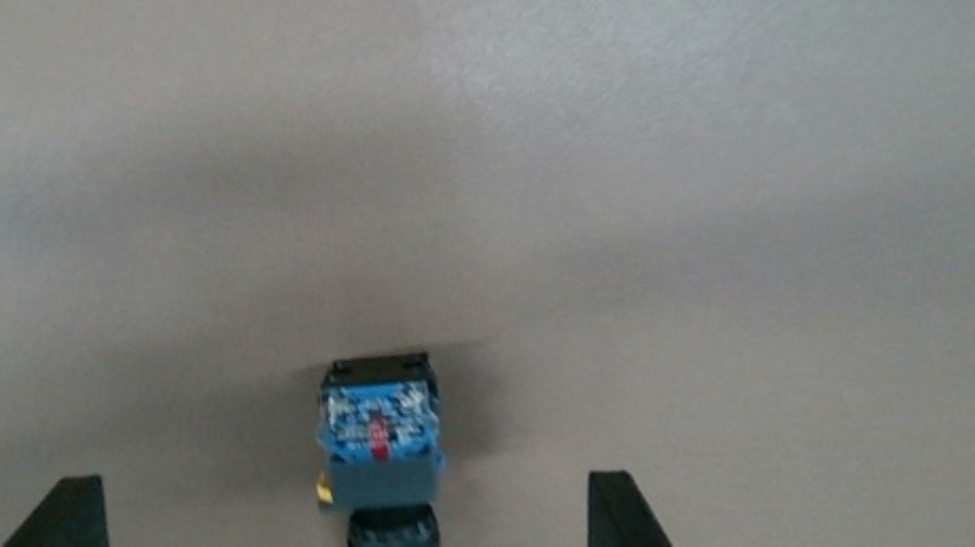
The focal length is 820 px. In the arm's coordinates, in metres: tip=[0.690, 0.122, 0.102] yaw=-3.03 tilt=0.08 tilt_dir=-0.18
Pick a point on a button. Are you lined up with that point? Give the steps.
Button: pixel (386, 492)
Going straight down, the gripper lands at: (390, 340)
Gap right in the picture ≈ 0.001 m
Gap up in the picture ≈ -0.038 m
Picture right, in the arm's axes = (cos(yaw), sin(yaw)) = (cos(-3.03), sin(-3.03)) = (-0.994, -0.111)
Picture up, in the arm's axes = (-sin(yaw), cos(yaw)) = (0.111, -0.994)
Move = gap right × picture right + gap up × picture up = 0.001 × (-0.994, -0.111) + (-0.038) × (0.111, -0.994) = (-0.005, 0.038) m
Target = tip + move = (0.690, 0.122) + (-0.005, 0.038) = (0.685, 0.160) m
Length of the move = √((-0.005)² + 0.038²) = 0.038 m
Lined up (within 0.02 m)? 0.038 ≥ 0.02, so no
